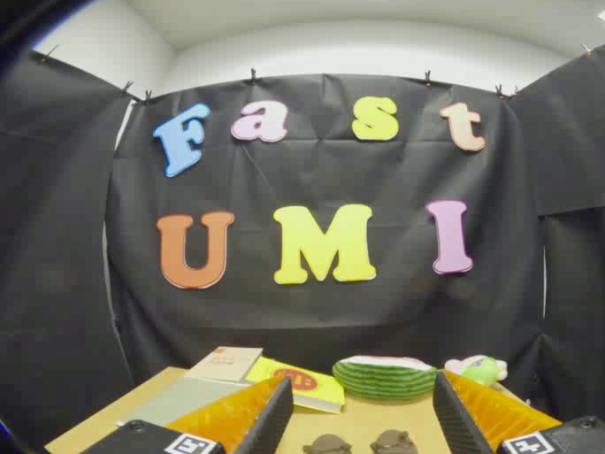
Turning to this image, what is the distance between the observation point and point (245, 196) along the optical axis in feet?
3.70

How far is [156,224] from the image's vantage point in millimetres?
1142

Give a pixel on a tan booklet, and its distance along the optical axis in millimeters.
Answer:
(225, 364), 733 millimeters

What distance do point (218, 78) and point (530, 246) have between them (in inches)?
69.45

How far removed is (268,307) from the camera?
39.54 inches

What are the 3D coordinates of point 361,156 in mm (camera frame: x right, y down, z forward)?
(223, -331, 1121)

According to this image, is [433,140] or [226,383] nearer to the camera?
[226,383]

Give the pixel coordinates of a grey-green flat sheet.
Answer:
[177,400]

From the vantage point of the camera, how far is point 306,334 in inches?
37.74

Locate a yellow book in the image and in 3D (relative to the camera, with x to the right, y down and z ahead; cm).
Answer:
(310, 385), at (0.1, 48.9, 68.1)

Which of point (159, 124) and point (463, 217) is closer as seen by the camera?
point (463, 217)

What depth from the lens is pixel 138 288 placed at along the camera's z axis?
3.470 ft

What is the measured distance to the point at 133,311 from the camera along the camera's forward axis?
1054mm

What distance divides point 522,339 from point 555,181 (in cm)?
75.8

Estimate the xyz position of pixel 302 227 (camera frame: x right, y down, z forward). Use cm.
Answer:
(0.1, -0.1, 107.4)

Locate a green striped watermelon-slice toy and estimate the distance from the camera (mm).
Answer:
(385,375), 625 mm

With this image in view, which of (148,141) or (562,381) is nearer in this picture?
(562,381)

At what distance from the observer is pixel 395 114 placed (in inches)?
45.58

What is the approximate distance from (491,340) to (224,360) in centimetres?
96.0

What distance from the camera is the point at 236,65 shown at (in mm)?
1357

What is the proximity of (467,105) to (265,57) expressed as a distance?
3.560 ft
